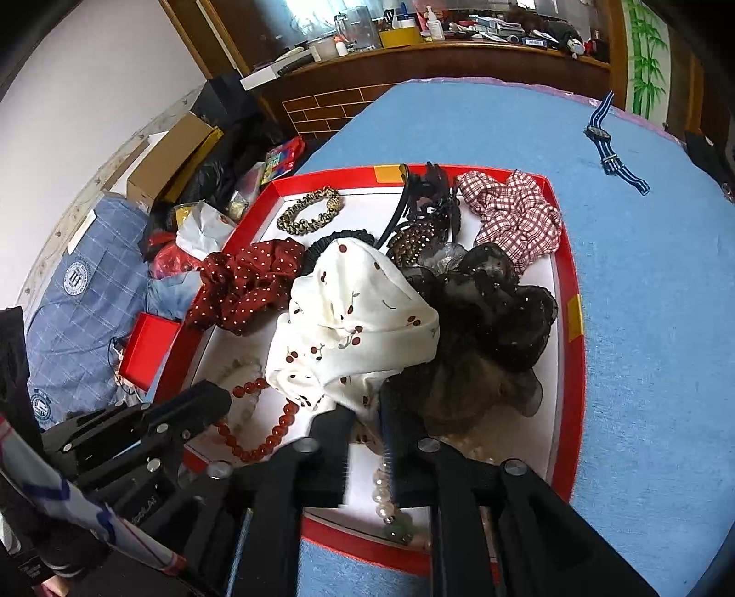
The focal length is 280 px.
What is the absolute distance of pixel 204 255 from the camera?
0.703m

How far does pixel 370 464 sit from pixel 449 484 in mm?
85

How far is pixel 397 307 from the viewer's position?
0.105 metres

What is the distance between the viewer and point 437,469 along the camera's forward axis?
0.068 metres

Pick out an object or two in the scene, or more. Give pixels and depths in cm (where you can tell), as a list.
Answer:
- striped watch [597,134]
- white cherry-print scrunchie [353,316]: 10.6 cm
- dark gauzy scrunchie [496,299]: 10.6 cm
- red checked scrunchie [515,215]: 15.3 cm
- blue tablecloth [642,321]

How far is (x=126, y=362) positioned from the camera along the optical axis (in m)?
0.718

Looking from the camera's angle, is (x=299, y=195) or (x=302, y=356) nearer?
(x=302, y=356)

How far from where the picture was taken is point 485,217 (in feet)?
0.526

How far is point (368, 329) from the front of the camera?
0.340 feet

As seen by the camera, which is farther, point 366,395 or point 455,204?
point 455,204

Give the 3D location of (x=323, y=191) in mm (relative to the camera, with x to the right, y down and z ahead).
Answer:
(-38, -122, 252)

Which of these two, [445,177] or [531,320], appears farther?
[445,177]

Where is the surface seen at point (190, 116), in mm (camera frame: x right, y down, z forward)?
(-586, -684, 643)

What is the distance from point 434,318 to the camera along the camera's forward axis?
0.103 m

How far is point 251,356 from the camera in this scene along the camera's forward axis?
0.624 ft

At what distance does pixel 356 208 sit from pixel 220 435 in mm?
213

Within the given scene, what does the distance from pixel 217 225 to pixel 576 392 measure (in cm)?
85.7

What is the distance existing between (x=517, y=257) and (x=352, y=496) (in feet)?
0.531
